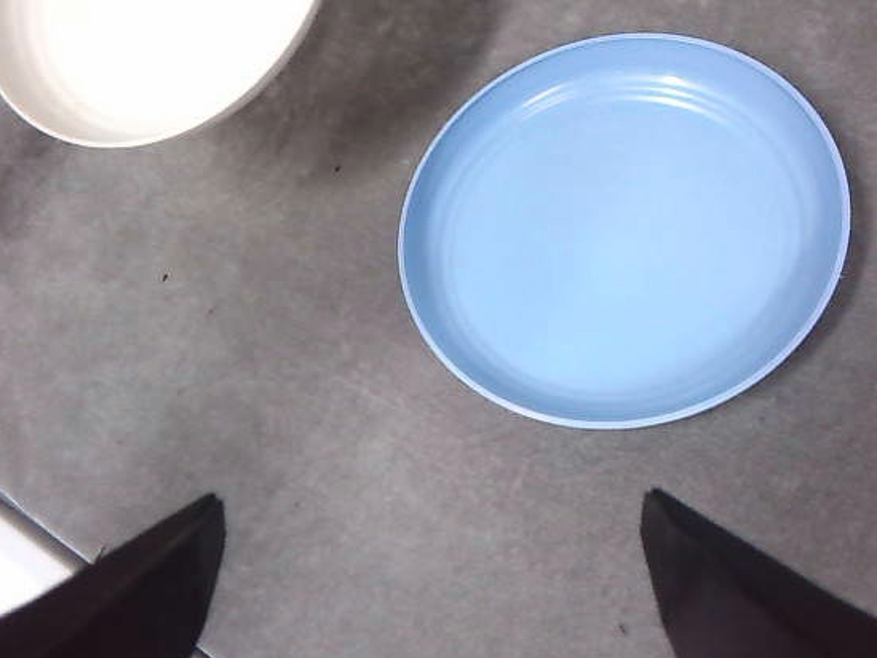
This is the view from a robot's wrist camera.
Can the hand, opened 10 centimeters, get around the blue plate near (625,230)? no
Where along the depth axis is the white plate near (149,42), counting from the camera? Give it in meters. 0.381 meters or so.
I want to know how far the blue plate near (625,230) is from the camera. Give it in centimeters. 35.0 centimeters, roughly.
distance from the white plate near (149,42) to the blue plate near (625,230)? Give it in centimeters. It's about 26.5 centimeters.
